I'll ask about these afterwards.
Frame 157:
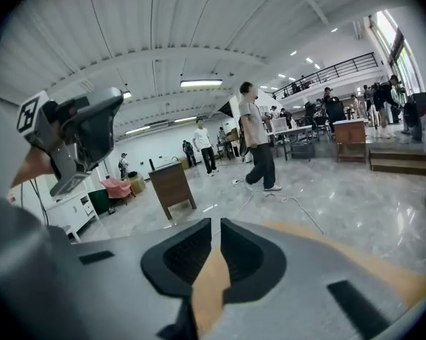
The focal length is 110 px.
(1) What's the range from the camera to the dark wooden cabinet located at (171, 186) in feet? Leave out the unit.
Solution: 5.0
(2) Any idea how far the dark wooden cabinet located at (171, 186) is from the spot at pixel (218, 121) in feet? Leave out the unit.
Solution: 17.1
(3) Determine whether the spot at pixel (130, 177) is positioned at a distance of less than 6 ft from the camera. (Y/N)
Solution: N
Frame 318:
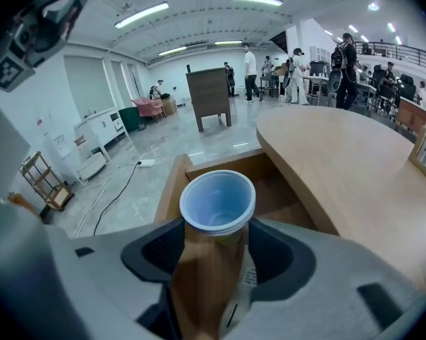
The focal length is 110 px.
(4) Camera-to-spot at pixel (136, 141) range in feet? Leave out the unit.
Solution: 6.0
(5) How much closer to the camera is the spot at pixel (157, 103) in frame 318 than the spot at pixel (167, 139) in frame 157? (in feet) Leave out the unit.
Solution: 8.2
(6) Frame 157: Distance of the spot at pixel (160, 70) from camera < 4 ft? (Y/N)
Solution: N
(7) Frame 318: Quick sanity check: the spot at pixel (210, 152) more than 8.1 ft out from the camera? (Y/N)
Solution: N
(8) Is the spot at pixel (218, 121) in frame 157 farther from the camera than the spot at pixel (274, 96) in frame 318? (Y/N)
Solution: Y
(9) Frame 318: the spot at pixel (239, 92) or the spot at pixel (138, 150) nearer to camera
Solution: spot at pixel (138, 150)
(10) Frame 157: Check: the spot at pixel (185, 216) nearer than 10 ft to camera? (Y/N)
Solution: Y
